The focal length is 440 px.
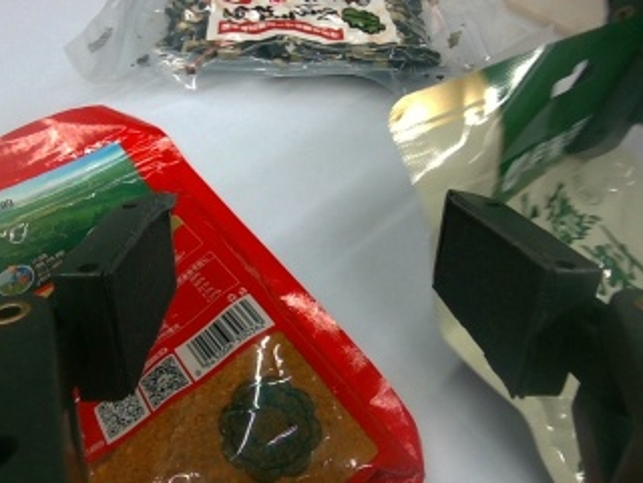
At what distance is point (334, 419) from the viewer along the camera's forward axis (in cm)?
12.6

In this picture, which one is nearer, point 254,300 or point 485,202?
point 485,202

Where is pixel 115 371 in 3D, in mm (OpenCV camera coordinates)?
(-37, 24, 75)

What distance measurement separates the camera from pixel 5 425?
48 millimetres

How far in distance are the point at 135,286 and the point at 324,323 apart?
8.2 cm

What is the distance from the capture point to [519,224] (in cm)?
9.2

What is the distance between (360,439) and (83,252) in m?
0.090

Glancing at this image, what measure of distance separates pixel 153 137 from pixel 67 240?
0.067 m

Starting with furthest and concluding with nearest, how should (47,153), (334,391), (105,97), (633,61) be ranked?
(105,97) → (47,153) → (633,61) → (334,391)

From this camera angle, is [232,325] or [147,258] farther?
[232,325]

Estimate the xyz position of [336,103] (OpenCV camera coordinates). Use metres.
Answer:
(0.008, -0.080, 0.256)

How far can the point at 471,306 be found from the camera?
9.7 cm

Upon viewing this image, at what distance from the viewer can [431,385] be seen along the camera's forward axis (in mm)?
162

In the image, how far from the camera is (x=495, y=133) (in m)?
0.133

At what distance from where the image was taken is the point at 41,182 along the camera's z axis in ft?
0.595

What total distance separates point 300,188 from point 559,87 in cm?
11.1

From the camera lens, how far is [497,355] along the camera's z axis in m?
0.088

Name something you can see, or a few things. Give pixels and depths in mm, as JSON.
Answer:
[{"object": "red packet", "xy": [53, 220], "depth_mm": 172}, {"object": "seaweed packet", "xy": [296, 31], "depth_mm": 263}, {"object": "cream packet", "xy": [495, 121], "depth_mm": 134}]
